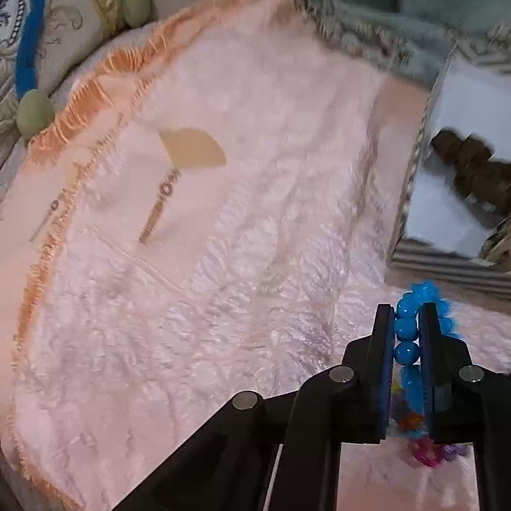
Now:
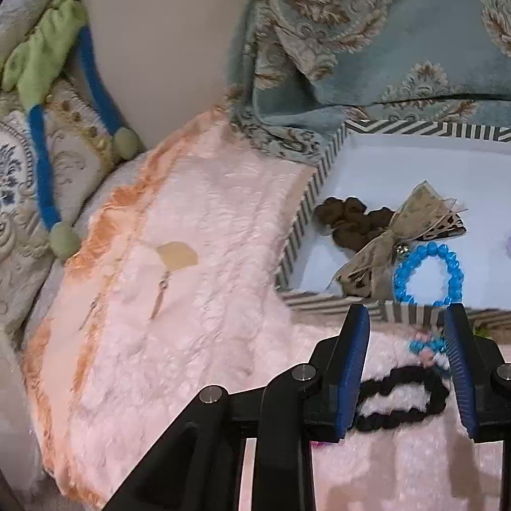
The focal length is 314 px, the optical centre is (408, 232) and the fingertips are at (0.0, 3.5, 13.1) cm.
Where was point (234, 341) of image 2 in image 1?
[303, 304]
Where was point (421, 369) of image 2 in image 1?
out of view
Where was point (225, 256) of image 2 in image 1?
[277, 163]
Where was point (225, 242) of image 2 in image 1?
[274, 143]
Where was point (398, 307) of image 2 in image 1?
out of view
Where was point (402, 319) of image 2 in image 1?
out of view
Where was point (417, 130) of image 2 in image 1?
out of view
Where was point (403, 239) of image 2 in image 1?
out of view
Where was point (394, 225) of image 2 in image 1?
out of view
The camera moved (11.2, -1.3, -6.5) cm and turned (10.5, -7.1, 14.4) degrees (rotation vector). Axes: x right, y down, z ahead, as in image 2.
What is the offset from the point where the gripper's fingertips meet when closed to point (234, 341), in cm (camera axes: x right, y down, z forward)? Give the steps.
Match in image 1: (303, 304)
Lens distortion: too large to triangulate
Depth by eye ≈ 19.8 cm
Right of the camera ≈ -13.0 cm
Down from the camera ≈ 8.2 cm
From the fingertips = (right, down, depth) − fingertips = (-13.0, 8.2, 19.8) − (0.0, 3.5, 13.1) = (-13.0, 4.7, 6.7) cm
Between the fingers? no
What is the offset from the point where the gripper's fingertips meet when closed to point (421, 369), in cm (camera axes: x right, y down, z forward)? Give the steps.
Match in image 1: out of view, so can't triangulate
Depth by eye ≈ 19.5 cm
Right of the camera ≈ 0.9 cm
Down from the camera ≈ 9.1 cm
From the fingertips = (right, down, depth) − fingertips = (0.9, 9.1, 19.5) − (0.0, 3.5, 13.1) = (0.9, 5.6, 6.4) cm
Between the fingers? no
